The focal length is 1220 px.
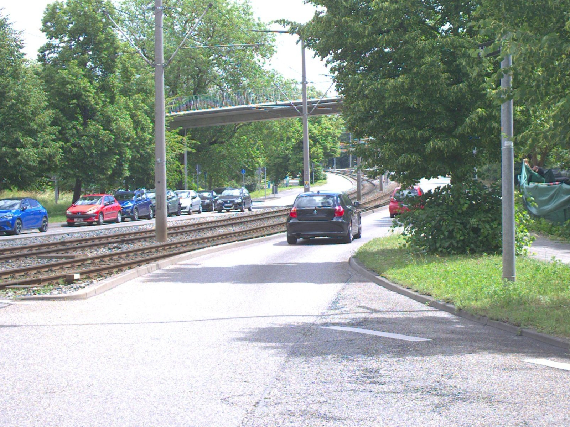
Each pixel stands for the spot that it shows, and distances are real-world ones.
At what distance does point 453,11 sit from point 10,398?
15.3 meters

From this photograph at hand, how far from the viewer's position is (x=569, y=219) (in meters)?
29.2

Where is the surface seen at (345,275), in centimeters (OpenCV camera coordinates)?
(106, 108, 2154)

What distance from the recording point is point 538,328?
12.7 meters

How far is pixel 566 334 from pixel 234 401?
4646mm

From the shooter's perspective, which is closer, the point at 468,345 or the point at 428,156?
the point at 468,345

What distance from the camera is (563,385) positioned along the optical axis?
31.1 feet

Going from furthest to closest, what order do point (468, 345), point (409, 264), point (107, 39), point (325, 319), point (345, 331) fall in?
point (107, 39) > point (409, 264) > point (325, 319) > point (345, 331) > point (468, 345)

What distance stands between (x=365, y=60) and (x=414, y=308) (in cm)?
863

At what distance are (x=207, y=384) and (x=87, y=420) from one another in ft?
5.31

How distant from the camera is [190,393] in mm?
9206

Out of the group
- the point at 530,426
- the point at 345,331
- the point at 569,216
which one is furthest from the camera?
the point at 569,216

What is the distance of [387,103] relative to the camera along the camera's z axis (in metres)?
21.8

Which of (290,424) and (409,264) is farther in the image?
(409,264)

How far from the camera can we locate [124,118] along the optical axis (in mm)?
65552

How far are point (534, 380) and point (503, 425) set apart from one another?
1.80 m

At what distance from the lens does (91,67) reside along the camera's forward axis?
64561mm

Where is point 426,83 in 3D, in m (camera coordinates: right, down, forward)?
(2.46, -2.25, 21.17)

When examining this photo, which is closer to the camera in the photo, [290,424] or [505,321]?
[290,424]

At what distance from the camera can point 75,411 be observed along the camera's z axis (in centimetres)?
849

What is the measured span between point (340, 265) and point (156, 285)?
5.44 m

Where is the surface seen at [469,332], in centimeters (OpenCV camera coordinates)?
(198, 127, 1308)

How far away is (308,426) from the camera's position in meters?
7.95
